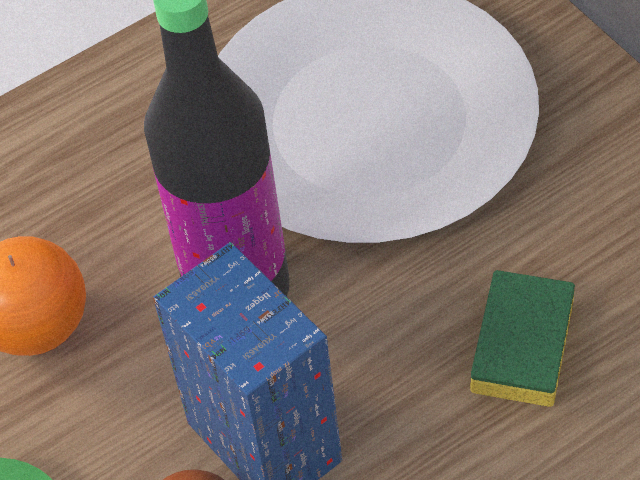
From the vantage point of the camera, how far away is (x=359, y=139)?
1.261m

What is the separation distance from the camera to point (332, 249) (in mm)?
1210

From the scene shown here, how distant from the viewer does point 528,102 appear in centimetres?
125.0

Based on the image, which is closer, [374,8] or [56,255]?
[56,255]

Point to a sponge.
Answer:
[522,338]

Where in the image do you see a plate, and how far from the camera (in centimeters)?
(386, 112), 127.5 centimeters

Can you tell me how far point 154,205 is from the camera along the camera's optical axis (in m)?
1.244

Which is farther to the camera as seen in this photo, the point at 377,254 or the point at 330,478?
the point at 377,254

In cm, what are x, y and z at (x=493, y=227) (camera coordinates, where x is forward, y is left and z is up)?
(121.1, -12.6, 0.9)

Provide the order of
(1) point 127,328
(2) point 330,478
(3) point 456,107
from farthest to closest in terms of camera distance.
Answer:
(3) point 456,107, (1) point 127,328, (2) point 330,478

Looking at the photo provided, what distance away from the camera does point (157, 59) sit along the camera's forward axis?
1.327 m

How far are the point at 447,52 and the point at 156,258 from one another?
0.283m

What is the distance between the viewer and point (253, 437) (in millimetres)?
1008

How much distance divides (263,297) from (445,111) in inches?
12.94

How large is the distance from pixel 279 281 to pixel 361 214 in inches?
3.55

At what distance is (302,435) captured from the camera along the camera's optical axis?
3.426ft

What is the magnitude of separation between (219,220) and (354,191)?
7.43 inches

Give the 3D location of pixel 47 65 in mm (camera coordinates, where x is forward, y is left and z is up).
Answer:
(2221, 362, 232)

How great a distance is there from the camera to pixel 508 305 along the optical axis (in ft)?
3.747
